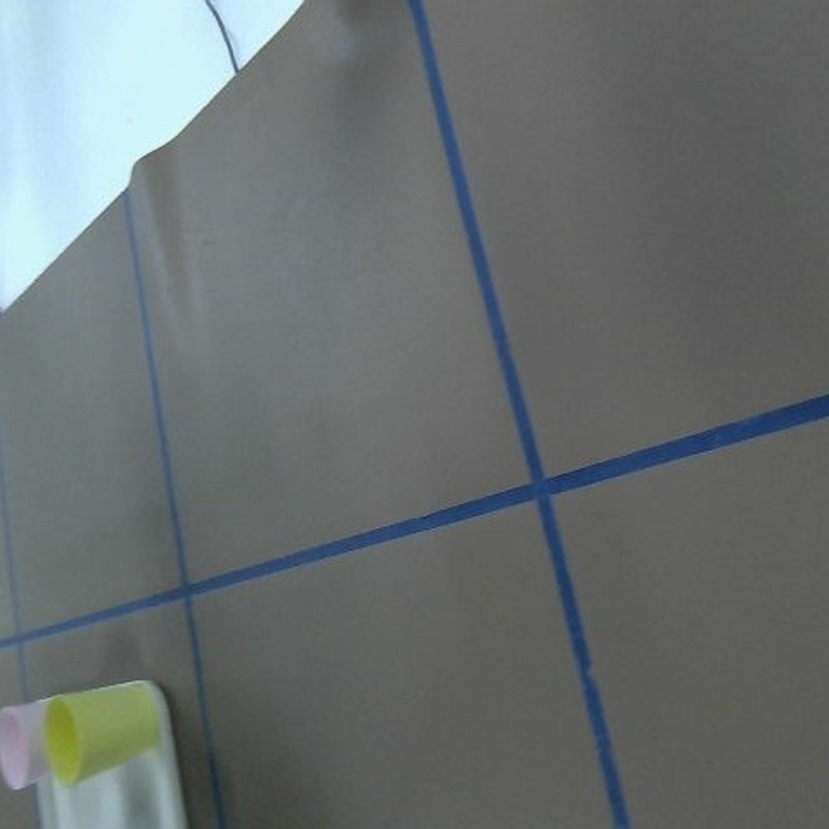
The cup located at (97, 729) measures 6.8 centimeters across.
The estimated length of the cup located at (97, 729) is 9.9 centimeters.
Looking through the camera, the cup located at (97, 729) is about 67.2 centimeters away.
